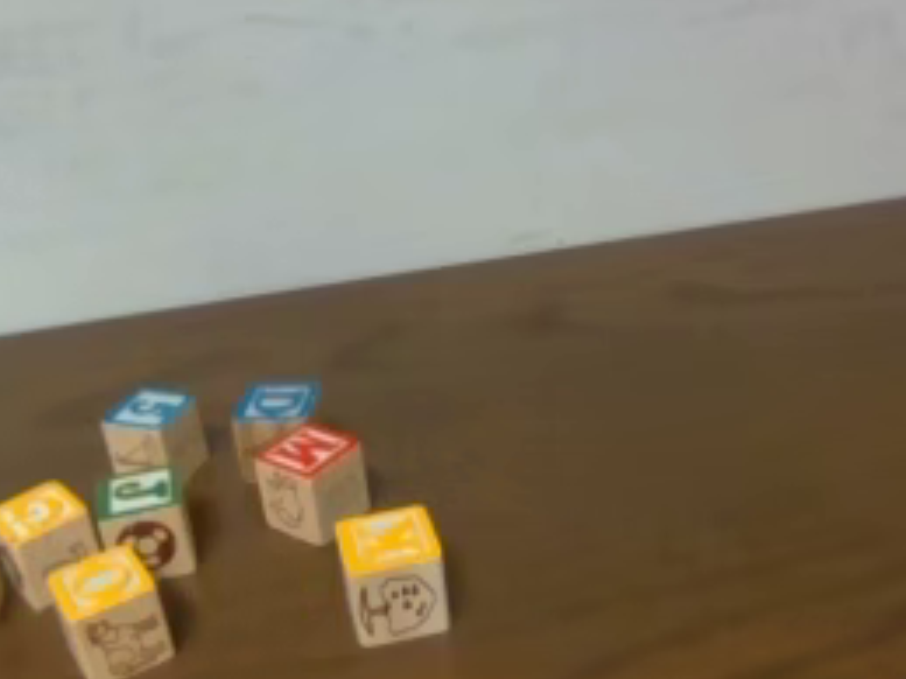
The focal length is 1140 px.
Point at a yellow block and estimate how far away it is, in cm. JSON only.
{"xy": [390, 540], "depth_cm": 35.7}
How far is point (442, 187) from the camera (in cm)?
59.7
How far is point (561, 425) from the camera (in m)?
0.46
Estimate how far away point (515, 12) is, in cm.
55.4
